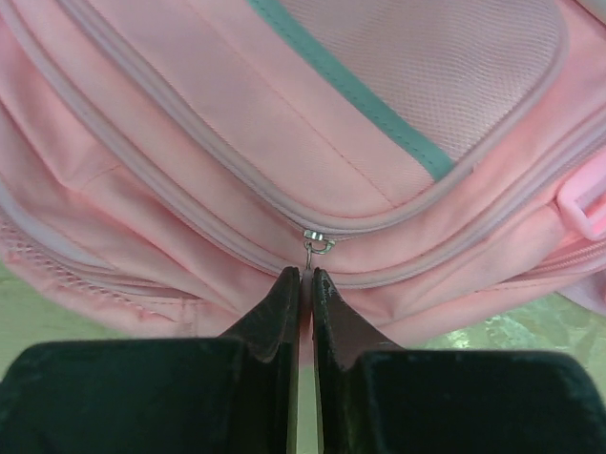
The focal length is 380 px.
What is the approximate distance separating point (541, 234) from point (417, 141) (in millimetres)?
80

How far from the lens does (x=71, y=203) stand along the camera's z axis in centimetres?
16.9

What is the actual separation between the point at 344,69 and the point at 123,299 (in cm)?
14.3

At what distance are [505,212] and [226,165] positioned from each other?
121 mm

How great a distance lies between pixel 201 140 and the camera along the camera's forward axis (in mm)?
151

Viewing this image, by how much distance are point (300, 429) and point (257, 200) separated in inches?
5.18

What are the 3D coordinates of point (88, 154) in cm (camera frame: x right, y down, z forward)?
(-9.4, -3.2, 16.6)

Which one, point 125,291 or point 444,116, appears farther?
point 125,291

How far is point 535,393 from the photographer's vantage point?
0.100ft

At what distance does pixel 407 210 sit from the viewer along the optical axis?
14.8cm

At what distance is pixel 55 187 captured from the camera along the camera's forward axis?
0.552ft

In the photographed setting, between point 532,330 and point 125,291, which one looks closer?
point 125,291

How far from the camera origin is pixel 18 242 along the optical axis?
170mm

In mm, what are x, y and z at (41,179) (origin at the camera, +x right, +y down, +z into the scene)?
(-116, -21, 167)

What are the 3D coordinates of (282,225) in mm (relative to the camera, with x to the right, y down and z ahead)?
(-9, -1, 162)

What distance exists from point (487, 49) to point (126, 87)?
149mm

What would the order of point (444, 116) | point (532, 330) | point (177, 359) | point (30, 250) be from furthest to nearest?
point (532, 330), point (30, 250), point (444, 116), point (177, 359)

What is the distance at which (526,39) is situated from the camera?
5.92 inches

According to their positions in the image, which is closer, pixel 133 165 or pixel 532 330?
pixel 133 165

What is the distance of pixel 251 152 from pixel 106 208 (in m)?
0.073

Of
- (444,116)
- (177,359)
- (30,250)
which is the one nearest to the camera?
(177,359)

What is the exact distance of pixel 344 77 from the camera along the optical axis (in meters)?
0.151

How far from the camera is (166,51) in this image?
15.3 centimetres
